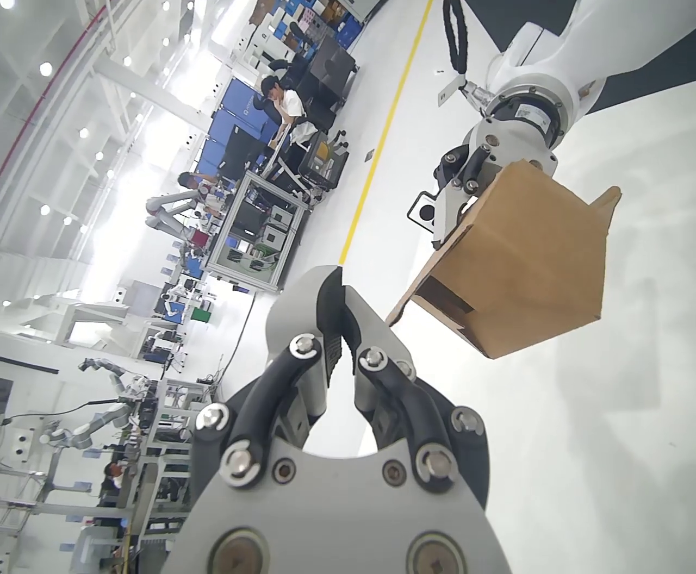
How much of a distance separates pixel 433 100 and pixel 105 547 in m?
5.870

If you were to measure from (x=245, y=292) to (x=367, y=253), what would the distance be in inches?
123.83

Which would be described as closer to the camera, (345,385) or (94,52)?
(345,385)

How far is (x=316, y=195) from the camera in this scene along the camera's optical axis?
10.510ft

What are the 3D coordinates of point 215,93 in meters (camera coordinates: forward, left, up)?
(6.428, 3.216, 5.082)

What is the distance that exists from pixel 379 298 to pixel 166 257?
767.2 cm

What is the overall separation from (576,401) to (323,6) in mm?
8702

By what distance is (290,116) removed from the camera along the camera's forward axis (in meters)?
2.829

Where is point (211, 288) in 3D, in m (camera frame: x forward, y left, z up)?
(7.515, 3.738, 0.057)

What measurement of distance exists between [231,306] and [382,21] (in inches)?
220.57

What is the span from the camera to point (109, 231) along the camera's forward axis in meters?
6.567

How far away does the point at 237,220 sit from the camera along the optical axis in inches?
134.19

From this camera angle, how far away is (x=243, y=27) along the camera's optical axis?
5875mm

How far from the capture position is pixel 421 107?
2104 mm

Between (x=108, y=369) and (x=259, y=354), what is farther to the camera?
(x=108, y=369)

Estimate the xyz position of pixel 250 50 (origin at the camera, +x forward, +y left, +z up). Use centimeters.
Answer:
(345.9, 125.6, 337.8)

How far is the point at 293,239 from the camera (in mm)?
3507

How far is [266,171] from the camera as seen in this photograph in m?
2.935

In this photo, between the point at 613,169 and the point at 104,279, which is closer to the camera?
the point at 613,169

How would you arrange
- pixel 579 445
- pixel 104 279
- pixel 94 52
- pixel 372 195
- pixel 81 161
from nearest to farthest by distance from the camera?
pixel 579 445 < pixel 372 195 < pixel 94 52 < pixel 81 161 < pixel 104 279

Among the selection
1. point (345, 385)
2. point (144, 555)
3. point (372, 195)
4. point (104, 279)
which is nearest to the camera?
point (345, 385)

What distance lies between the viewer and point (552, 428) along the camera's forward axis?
0.335 meters

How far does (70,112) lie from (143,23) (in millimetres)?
2509
